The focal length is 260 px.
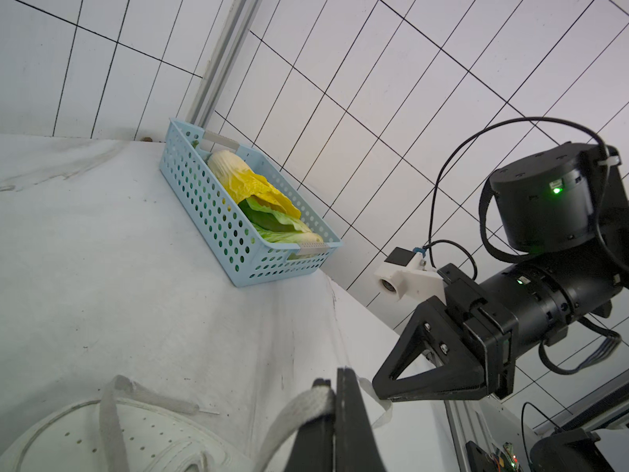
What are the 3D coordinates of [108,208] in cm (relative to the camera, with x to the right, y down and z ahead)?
(-24.0, -3.0, 31.4)

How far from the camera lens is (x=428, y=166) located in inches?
19.61

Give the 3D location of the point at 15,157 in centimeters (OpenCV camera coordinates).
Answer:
(-31.9, -7.8, 29.0)

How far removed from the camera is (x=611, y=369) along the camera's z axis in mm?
495

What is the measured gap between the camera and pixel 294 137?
543 millimetres

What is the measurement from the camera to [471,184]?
1.602 feet

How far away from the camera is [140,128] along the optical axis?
48.3 centimetres

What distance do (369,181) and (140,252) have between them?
1.321 ft

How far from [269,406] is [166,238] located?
22.2 centimetres

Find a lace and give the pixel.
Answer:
(296, 412)

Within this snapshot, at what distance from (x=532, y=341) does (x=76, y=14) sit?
54.7cm

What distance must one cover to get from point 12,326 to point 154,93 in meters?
0.406

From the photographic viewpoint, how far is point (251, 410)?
243mm

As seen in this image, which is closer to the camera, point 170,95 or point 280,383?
point 280,383

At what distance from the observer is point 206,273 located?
1.098ft

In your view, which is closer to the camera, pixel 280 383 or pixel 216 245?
pixel 280 383

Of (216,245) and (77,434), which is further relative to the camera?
(216,245)

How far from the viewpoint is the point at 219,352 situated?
26.6cm
